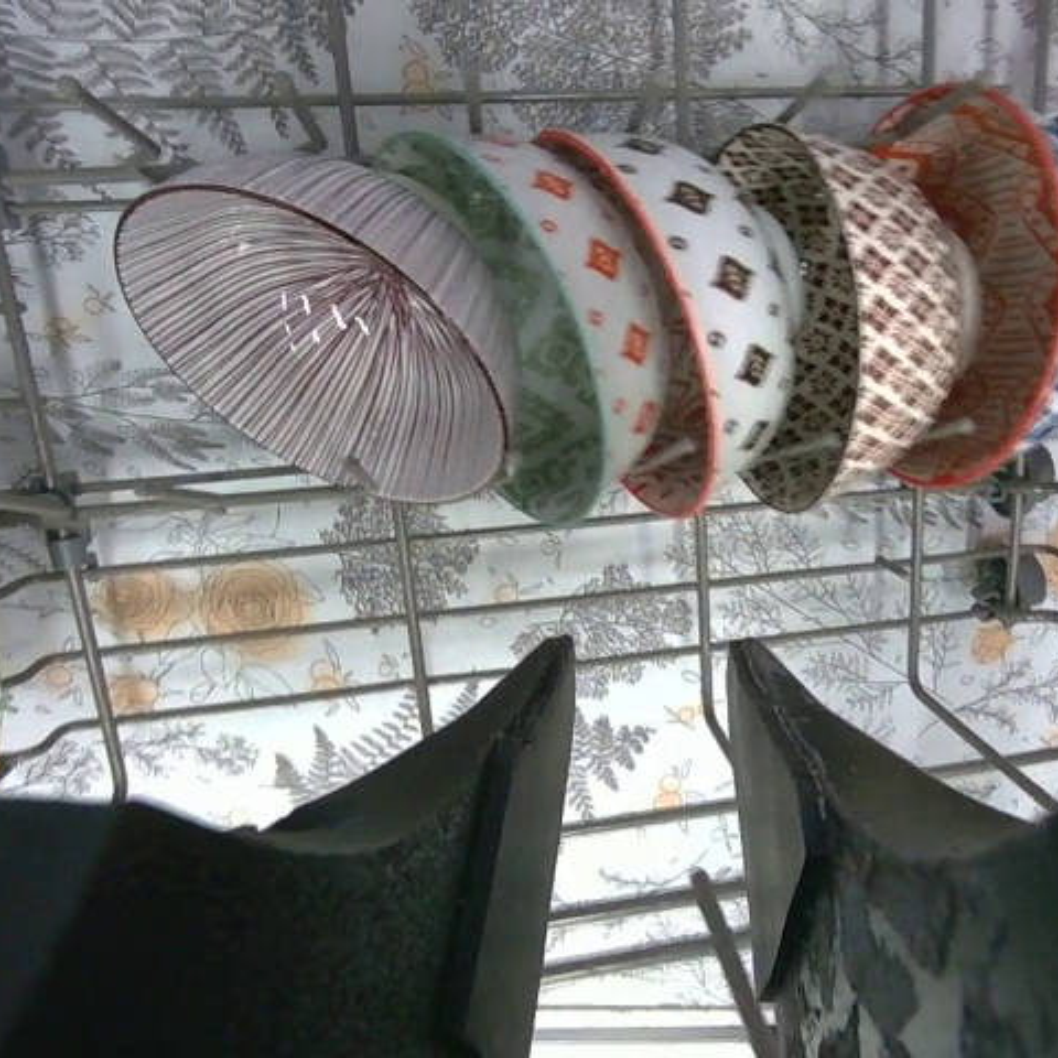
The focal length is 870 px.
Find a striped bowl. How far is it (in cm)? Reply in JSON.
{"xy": [305, 292], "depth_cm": 26.3}
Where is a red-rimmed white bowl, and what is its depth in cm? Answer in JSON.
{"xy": [986, 166], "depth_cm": 27.3}
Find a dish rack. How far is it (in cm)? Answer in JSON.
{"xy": [56, 501], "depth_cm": 27.6}
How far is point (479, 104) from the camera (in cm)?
30.6
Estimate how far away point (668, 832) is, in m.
0.392
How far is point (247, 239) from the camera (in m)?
0.244
